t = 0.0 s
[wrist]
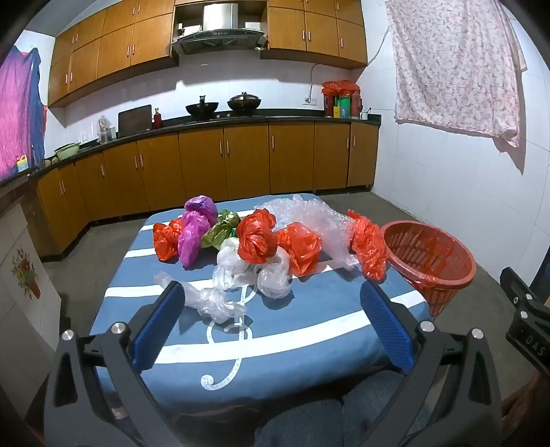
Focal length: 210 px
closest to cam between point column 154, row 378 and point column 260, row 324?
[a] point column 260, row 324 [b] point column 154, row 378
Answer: b
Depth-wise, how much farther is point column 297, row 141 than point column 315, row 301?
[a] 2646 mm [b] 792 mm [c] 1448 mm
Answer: c
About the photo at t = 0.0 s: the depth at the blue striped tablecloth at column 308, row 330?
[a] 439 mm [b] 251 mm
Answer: b
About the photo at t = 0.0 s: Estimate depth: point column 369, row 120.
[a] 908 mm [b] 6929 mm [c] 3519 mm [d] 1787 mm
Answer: d
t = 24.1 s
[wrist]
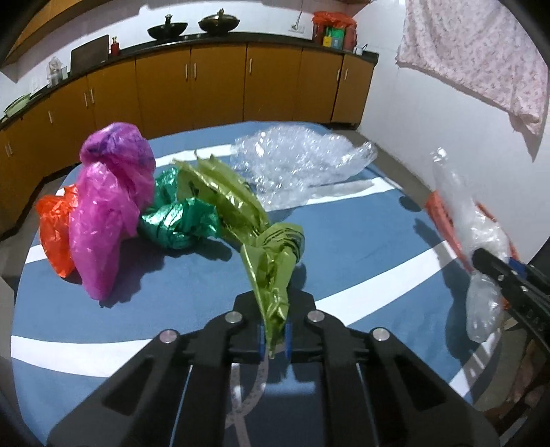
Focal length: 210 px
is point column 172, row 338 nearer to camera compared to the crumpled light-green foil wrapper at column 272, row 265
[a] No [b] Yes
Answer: b
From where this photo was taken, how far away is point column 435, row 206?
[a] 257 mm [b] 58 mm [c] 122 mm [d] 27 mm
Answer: a
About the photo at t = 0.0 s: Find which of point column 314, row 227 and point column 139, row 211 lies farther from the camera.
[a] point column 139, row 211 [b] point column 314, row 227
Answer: a
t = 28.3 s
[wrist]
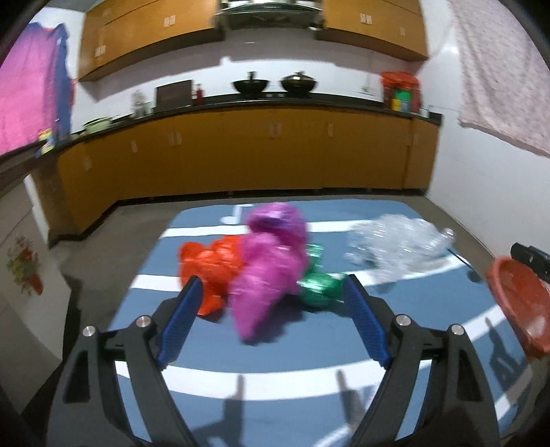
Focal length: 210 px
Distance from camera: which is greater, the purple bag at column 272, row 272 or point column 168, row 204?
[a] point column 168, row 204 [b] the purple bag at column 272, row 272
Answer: a
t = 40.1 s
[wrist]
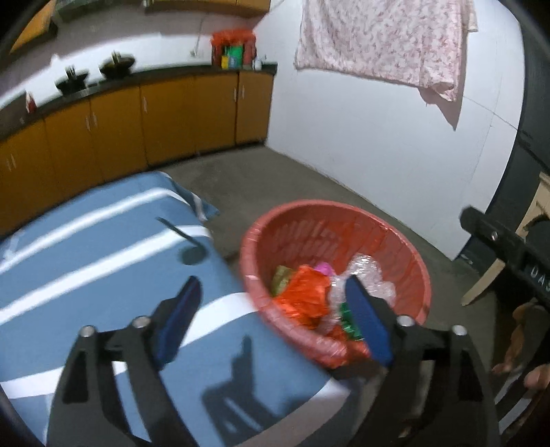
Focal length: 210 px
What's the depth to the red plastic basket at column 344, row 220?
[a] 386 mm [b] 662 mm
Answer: a
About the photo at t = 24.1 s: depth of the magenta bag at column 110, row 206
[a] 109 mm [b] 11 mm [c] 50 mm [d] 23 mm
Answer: a
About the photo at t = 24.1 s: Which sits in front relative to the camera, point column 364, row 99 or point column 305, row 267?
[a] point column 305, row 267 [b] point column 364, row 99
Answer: a
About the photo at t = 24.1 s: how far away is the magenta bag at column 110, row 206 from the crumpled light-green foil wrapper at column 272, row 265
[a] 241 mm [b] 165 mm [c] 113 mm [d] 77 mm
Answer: c
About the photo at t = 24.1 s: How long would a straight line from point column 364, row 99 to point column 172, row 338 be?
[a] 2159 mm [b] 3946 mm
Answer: a
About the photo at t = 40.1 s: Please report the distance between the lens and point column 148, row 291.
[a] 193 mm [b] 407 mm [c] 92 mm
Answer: a
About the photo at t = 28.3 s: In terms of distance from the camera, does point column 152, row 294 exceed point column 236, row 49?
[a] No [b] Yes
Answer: a
